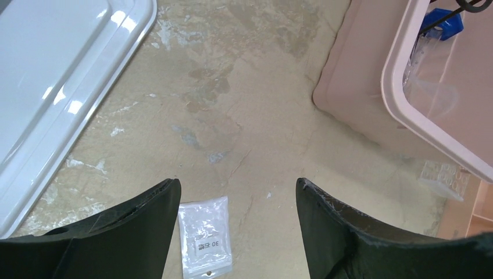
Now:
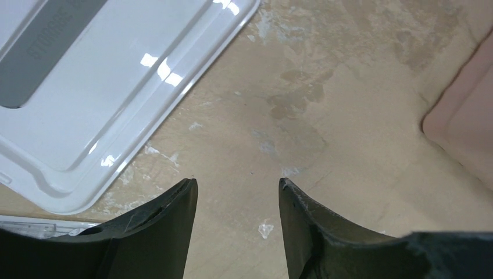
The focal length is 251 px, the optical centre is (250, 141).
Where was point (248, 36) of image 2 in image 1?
[152, 43]
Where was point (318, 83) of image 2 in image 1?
[222, 77]
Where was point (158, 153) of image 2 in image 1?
[82, 164]
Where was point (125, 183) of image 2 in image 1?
[49, 202]
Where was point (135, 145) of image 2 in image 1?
[54, 160]
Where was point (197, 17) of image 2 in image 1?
[98, 30]
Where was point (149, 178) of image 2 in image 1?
[76, 191]
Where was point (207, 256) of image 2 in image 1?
hidden
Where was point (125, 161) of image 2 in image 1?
[46, 178]
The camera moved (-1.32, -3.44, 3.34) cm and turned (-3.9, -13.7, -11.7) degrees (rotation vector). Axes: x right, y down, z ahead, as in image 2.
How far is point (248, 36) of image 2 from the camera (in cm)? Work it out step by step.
Match in image 1: (152, 43)
Lens distortion: small
With the camera's turn undone = (152, 43) rotated by (3.9, 13.7, 11.7) degrees = (237, 17)
Disparity in y = 17 - 36 = -19 px
Pixels from centre = 17 - 141 = -124 px
Depth = (focal length · move down - pixels from centre · move ahead) / disparity = (251 · (-3.44) - (-124) · 3.34) / (-19) = (-863.44 - (-414.16)) / (-19) = -449.28 / (-19) = 23.6 cm
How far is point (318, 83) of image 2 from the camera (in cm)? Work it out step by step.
Match in image 1: (222, 77)
Lens distortion: small
With the camera's turn undone = (222, 77) rotated by (3.9, 13.7, 11.7) degrees = (298, 60)
Disparity in y = 60 - 83 = -23 px
Pixels from centre = 60 - 141 = -81 px
Depth = (focal length · move down - pixels from centre · move ahead) / disparity = (251 · (-3.44) - (-81) · 3.34) / (-23) = (-863.44 - (-270.54)) / (-23) = -592.9 / (-23) = 25.8 cm
